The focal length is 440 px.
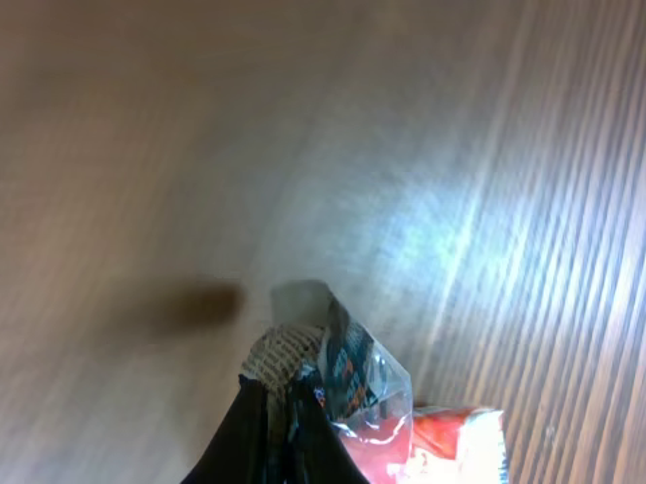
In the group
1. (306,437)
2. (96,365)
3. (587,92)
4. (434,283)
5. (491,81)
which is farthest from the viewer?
(587,92)

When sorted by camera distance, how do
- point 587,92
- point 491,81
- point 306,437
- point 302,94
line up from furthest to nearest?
point 587,92, point 491,81, point 302,94, point 306,437

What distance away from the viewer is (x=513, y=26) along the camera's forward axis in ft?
0.749

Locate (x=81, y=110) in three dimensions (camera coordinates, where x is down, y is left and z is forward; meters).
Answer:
(-0.044, 0.080, 0.137)

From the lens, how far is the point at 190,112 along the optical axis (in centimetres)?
15.3

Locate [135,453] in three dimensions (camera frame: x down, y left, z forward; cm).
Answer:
(7.0, 6.2, 13.9)

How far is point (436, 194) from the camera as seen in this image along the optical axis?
0.659 ft

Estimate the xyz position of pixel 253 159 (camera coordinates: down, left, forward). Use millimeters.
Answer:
(-31, 26, 163)

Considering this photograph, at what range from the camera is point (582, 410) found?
0.759 feet

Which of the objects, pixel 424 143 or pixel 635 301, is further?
pixel 635 301

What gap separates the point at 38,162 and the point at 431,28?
0.175 metres

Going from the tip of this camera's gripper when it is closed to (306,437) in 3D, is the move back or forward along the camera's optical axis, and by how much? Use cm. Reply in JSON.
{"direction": "back", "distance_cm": 2.7}

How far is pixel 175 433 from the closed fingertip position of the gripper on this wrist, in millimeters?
72

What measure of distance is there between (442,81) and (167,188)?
135mm

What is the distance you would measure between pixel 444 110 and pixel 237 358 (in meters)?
0.142

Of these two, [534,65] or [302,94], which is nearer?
[302,94]

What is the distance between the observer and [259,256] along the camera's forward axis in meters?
0.161

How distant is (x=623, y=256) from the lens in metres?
0.253

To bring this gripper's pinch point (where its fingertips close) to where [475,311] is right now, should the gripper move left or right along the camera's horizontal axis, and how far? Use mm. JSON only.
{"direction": "right", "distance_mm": 79}

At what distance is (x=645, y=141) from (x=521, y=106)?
3.76 inches

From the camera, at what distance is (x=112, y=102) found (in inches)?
5.54

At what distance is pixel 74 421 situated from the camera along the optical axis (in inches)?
5.16

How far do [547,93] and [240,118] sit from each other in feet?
0.548

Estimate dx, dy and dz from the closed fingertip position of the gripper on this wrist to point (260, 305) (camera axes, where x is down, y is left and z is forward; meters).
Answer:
(-0.011, 0.013, 0.066)

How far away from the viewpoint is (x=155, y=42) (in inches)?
5.86

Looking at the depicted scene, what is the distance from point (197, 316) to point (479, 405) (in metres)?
0.134

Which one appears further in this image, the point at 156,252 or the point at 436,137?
the point at 436,137
